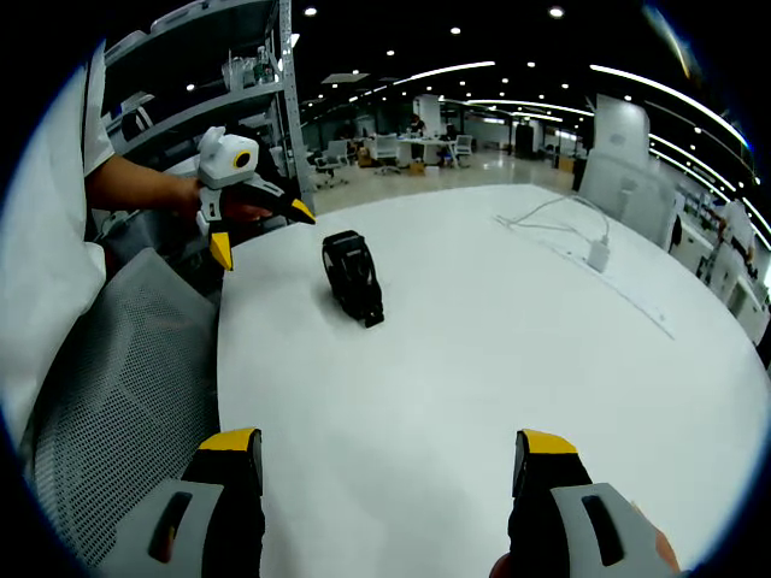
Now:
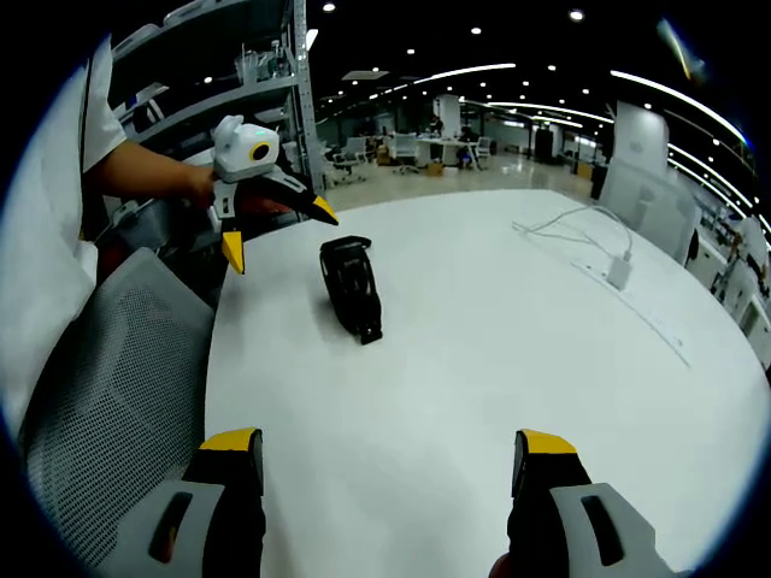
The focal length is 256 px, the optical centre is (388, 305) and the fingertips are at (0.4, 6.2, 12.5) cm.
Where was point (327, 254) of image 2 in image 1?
[329, 247]
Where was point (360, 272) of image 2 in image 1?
[362, 261]
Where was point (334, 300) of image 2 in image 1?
[335, 290]
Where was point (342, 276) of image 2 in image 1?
[346, 265]
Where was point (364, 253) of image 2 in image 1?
[364, 244]
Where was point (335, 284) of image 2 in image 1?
[337, 274]
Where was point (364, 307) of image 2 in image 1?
[365, 294]
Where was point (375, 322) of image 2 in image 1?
[377, 306]
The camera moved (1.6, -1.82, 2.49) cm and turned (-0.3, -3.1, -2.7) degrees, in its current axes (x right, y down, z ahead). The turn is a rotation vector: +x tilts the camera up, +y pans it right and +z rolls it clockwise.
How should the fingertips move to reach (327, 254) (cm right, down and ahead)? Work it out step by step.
Match in image 1: (329, 247)
Lens distortion: small
Without the rotation = (329, 247) rotated by (0.3, 3.1, 2.7) degrees = (346, 244)
Parallax in x = 346 − 327 = 19 px
Pixels from centre = 346 − 388 = -42 px
Depth = (focal length × move right − pixels from centre × move ahead) / parallax = (256 × 1.6 − (-42) × 2.49) / 19 = (409.6 − (-104.58)) / 19 = 514.18 / 19 = 27.1 cm
Right of the camera ≈ -6.7 cm
Down from the camera ≈ -5.5 cm
From the fingertips = (right, down, depth) − fingertips = (-6.7, -5.5, 27.1) − (0.4, 6.2, 12.5) = (-7.1, -11.7, 14.6) cm
Between the fingers? no
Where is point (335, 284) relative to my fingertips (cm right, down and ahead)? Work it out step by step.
Match in image 1: (337, 274)
Lens distortion: small
Without the rotation = (337, 274) rotated by (0.3, 3.1, 2.7) degrees = (353, 271)
Parallax in x = 353 − 335 = 18 px
Pixels from centre = 353 − 388 = -35 px
Depth = (focal length × move right − pixels from centre × move ahead) / parallax = (256 × 1.6 − (-35) × 2.49) / 18 = (409.6 − (-87.15)) / 18 = 496.75 / 18 = 27.6 cm
Right of the camera = (x − centre x) × depth / focal length = (335 − 388) × 27.6 / 256 = -5.7 cm
Down from the camera = (y − centre y) × depth / focal length = (284 − 305) × 27.6 / 256 = -2.3 cm
From the fingertips = (right, down, depth) − fingertips = (-5.7, -2.3, 27.6) − (0.4, 6.2, 12.5) = (-6.1, -8.5, 15.1) cm
Between the fingers? no
